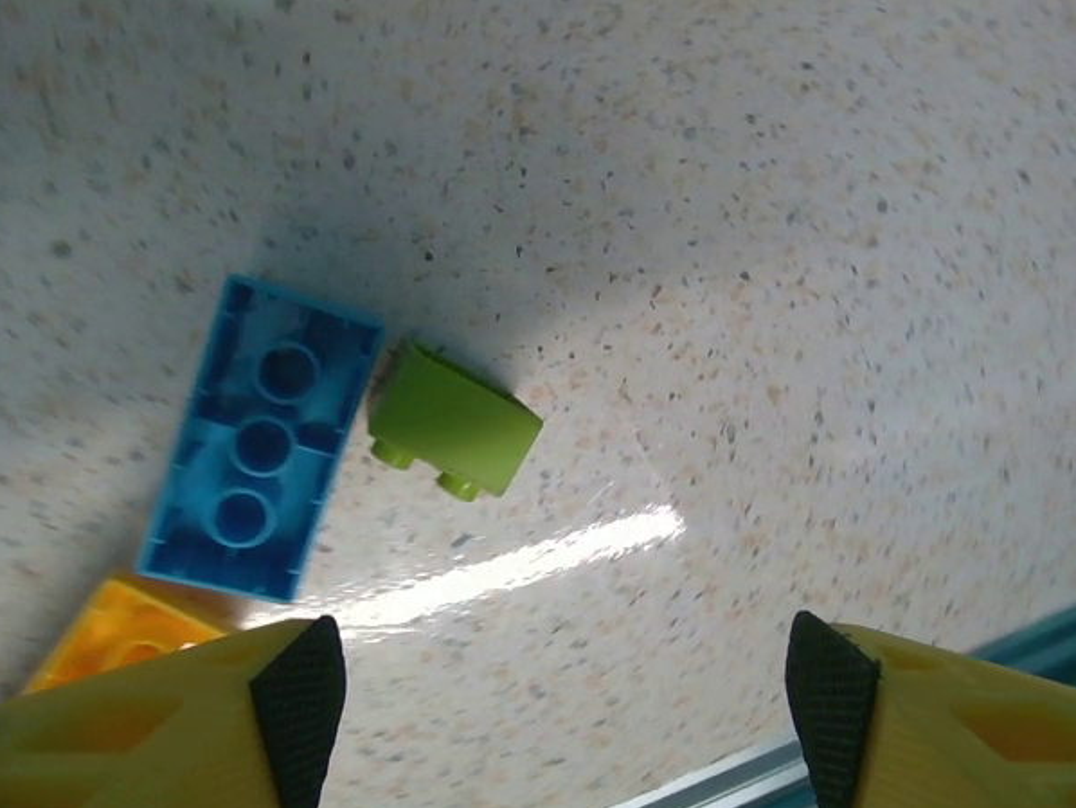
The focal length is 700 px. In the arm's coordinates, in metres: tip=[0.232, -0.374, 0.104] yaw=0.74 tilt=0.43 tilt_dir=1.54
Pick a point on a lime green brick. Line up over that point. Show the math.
Lime green brick: pixel (456, 420)
Where the gripper would land: (481, 511)
Offset right in the picture ≈ -0.006 m
Offset up in the picture ≈ 0.022 m
Picture right, in the arm's axes = (cos(yaw), sin(yaw)) = (cos(0.74), sin(0.74)) = (0.738, 0.674)
Picture up, in the arm's axes = (-sin(yaw), cos(yaw)) = (-0.674, 0.738)
Move = offset right · picture right + offset up · picture up = -0.006 · (0.738, 0.674) + 0.022 · (-0.674, 0.738) = (-0.019, 0.012) m
Goal = tip + move = (0.232, -0.374) + (-0.019, 0.012) = (0.213, -0.362) m
Distance to move = √((-0.019)² + 0.012²) = 0.022 m
Lined up before the move (within 0.02 m)? 0.022 ≥ 0.02, so no
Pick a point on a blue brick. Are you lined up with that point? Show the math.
Blue brick: pixel (261, 438)
Where the gripper would land: (481, 511)
Offset right in the picture ≈ -0.045 m
Offset up in the picture ≈ 0.018 m
Picture right, in the arm's axes = (cos(yaw), sin(yaw)) = (cos(0.74), sin(0.74)) = (0.738, 0.674)
Picture up, in the arm's axes = (-sin(yaw), cos(yaw)) = (-0.674, 0.738)
Move = offset right · picture right + offset up · picture up = -0.045 · (0.738, 0.674) + 0.018 · (-0.674, 0.738) = (-0.045, -0.017) m
Goal = tip + move = (0.232, -0.374) + (-0.045, -0.017) = (0.187, -0.391) m
Distance to move = √((-0.045)² + (-0.017)²) = 0.048 m
Lined up (within 0.02 m)? 0.048 ≥ 0.02, so no
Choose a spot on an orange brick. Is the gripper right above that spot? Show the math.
Orange brick: pixel (110, 628)
Where the gripper would land: (481, 511)
Offset right in the picture ≈ -0.076 m
Offset up in the picture ≈ -0.021 m
Picture right, in the arm's axes = (cos(yaw), sin(yaw)) = (cos(0.74), sin(0.74)) = (0.738, 0.674)
Picture up, in the arm's axes = (-sin(yaw), cos(yaw)) = (-0.674, 0.738)
Move = offset right · picture right + offset up · picture up = -0.076 · (0.738, 0.674) + (-0.021) · (-0.674, 0.738) = (-0.042, -0.067) m
Goal = tip + move = (0.232, -0.374) + (-0.042, -0.067) = (0.190, -0.441) m
Distance to move = √((-0.042)² + (-0.067)²) = 0.079 m
Lined up (within 0.02 m)? 0.079 ≥ 0.02, so no
